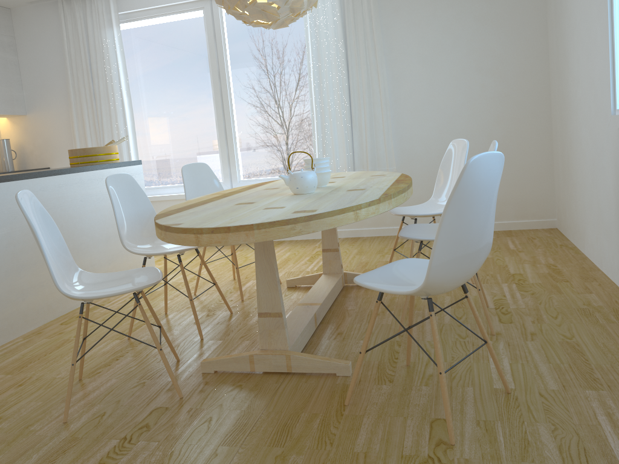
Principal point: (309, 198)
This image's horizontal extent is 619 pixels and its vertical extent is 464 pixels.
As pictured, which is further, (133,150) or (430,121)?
(133,150)

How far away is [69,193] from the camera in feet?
12.0

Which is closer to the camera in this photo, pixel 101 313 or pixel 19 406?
pixel 19 406

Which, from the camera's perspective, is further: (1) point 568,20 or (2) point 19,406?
(1) point 568,20

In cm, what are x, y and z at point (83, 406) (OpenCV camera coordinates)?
(-92, 85, 219)

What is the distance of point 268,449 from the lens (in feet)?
5.75

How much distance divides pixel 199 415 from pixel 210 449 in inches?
9.7

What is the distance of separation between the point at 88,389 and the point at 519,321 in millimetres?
2039

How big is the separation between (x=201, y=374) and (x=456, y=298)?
152 centimetres

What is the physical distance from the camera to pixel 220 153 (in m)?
5.53

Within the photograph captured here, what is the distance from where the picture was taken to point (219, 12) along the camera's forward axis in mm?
5324

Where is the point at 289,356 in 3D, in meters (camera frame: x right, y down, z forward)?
(-0.09, 0.67, 2.28)

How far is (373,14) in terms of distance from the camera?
4.82 m

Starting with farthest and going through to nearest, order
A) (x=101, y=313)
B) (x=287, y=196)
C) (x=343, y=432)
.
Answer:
(x=101, y=313)
(x=287, y=196)
(x=343, y=432)

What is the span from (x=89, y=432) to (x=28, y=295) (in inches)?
62.3

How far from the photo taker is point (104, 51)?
5.52 m

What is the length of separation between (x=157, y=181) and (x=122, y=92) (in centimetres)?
99

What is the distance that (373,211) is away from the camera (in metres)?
2.15

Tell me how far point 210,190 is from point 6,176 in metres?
1.28

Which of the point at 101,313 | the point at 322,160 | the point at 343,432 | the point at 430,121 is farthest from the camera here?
the point at 430,121

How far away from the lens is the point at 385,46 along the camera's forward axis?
4.90 m

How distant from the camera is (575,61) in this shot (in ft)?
12.1

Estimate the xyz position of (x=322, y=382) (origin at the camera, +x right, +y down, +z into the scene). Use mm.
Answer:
(53, 755, 2195)
